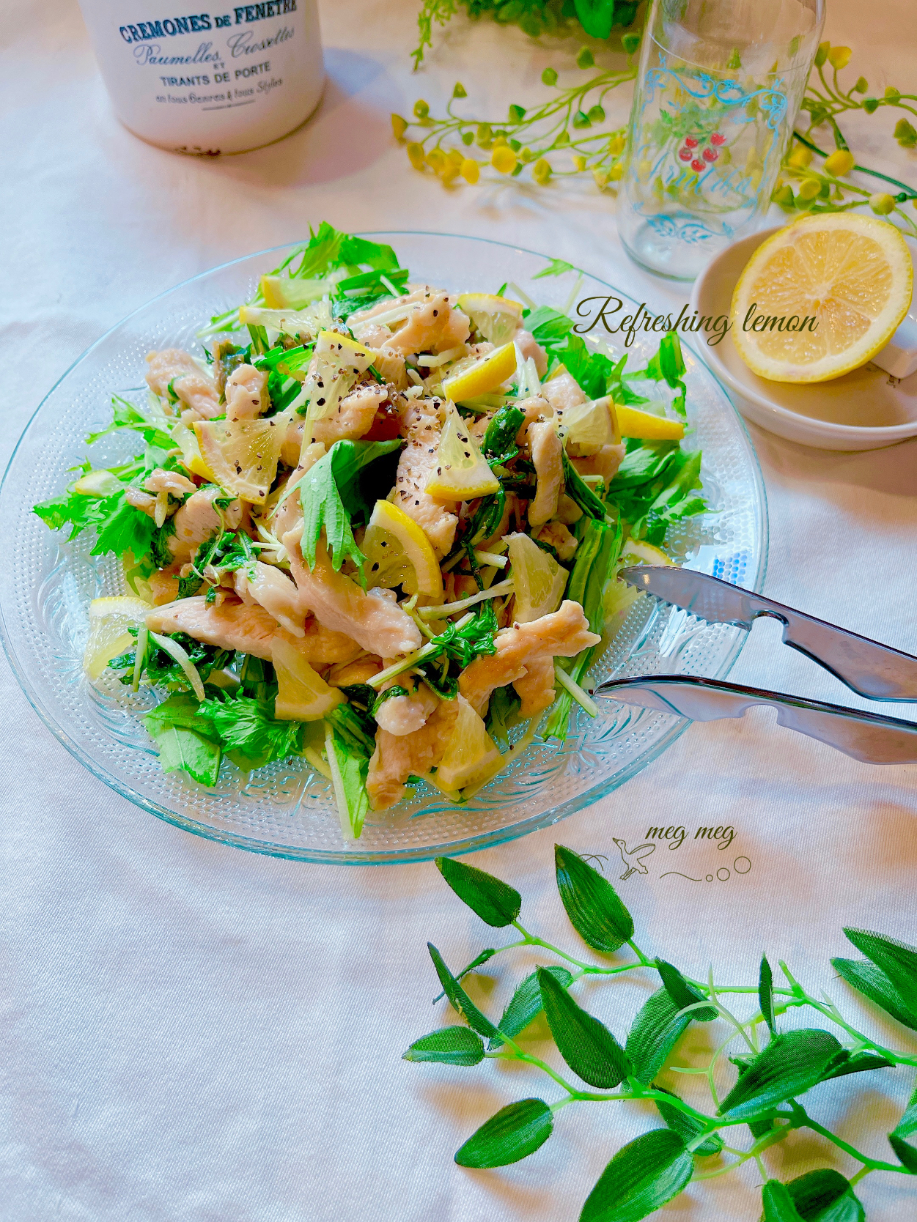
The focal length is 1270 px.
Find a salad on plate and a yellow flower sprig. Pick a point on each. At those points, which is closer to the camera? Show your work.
Salad on plate: pixel (377, 526), depth ≈ 37.3 cm
Yellow flower sprig: pixel (526, 132), depth ≈ 58.0 cm
Comparison: 37.3 < 58.0
Answer: salad on plate
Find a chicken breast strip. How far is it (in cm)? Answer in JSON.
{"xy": [528, 658], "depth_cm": 37.2}
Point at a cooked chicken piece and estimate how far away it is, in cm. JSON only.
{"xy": [247, 628], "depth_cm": 38.3}
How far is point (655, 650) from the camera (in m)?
0.395
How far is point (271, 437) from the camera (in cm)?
39.9
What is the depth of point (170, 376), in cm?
43.4
